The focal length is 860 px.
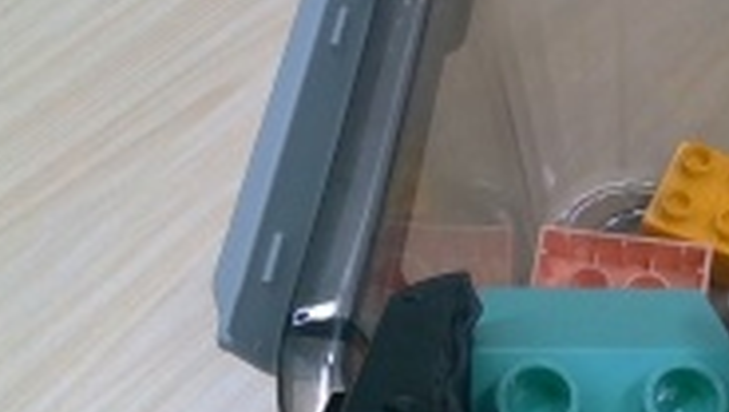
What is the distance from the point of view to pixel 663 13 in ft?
0.987

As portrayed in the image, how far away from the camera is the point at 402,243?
149mm

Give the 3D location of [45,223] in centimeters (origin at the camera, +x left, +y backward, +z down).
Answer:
(10.6, -32.0, 0.7)

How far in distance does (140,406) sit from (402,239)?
6.13 inches

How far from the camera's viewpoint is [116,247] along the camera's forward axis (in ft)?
1.009

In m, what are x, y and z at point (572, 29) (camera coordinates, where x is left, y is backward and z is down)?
(-0.074, -0.306, -0.063)

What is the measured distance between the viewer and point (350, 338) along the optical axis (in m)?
0.127

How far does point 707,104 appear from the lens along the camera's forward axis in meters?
0.278

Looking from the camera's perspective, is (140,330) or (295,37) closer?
(295,37)

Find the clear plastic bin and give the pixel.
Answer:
(374, 207)

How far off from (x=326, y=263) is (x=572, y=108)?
17.7 cm

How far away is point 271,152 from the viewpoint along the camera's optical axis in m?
0.167

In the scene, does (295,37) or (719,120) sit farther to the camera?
(719,120)

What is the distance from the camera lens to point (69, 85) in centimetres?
35.1

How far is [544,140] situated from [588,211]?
0.030m

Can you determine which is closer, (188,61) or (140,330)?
(140,330)

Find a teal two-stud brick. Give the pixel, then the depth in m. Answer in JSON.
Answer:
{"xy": [604, 406], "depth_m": 0.082}

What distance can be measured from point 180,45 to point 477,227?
0.188m

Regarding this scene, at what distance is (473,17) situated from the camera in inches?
7.39
